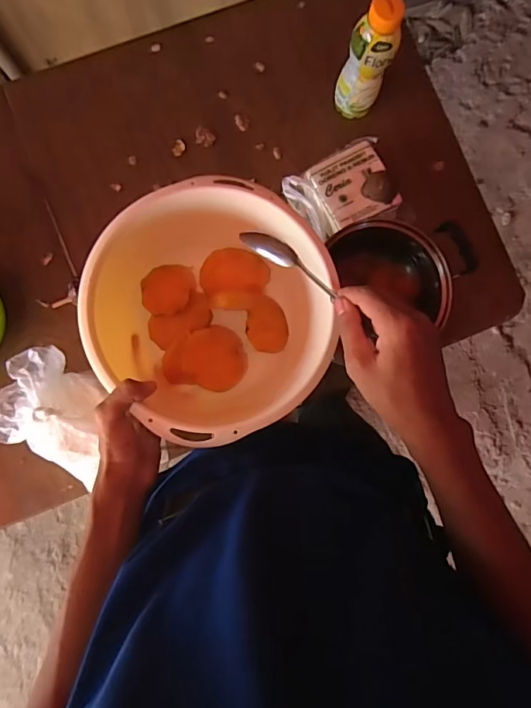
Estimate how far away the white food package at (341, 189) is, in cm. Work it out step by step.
Opposite edges: (291, 207), (385, 166)
Actual size ≈ 14.7 cm
Apparent size = √((385 − 291)² + (207 − 166)²) = 103 px
Focal length ≈ 460 px
Depth = focal length × actual size / apparent size = 460 × 14.7 / 103 = 65.7 cm
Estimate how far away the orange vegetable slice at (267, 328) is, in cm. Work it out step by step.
Opposite edges: (267, 295), (267, 353)
Actual size ≈ 6.6 cm
Apparent size = 353 − 295 = 58 px
Depth = focal length × actual size / apparent size = 460 × 6.6 / 58 = 52.3 cm
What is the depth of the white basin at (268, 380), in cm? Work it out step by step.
Opposite edges: (207, 175), (207, 447)
Actual size ≈ 28.9 cm
Apparent size = 447 − 175 = 272 px
Depth = focal length × actual size / apparent size = 460 × 28.9 / 272 = 48.9 cm
